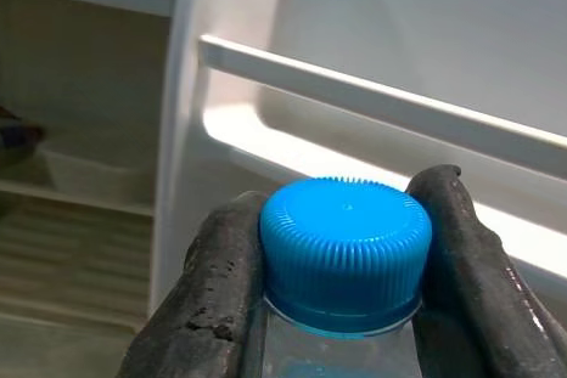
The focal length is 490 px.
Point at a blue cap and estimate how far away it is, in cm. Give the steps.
Position in the image: (343, 246)
Opposite edges: (263, 249), (425, 263)
Size in pixels = sqrt((425 - 263)**2 + (263 - 249)**2) = 163 px
Real size ~ 2.6 cm
Depth = focal length * real size / size in pixels = 490 * 2.6 / 163 = 7.8 cm
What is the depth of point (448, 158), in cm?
22.2
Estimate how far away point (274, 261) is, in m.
0.078
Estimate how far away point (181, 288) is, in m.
0.068
